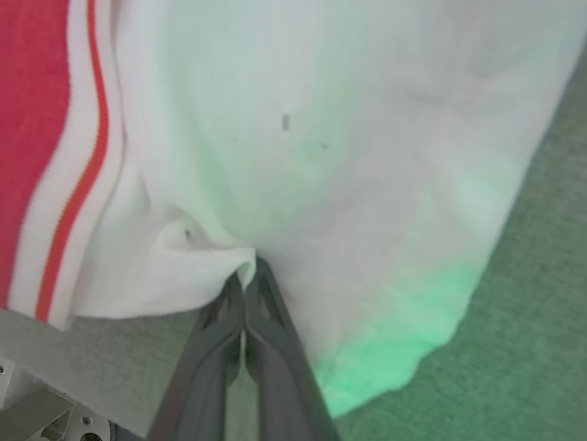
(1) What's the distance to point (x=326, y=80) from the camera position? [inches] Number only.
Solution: 3.4
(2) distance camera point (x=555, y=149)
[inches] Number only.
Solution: 3.4
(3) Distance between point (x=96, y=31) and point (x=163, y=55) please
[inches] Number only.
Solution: 0.8
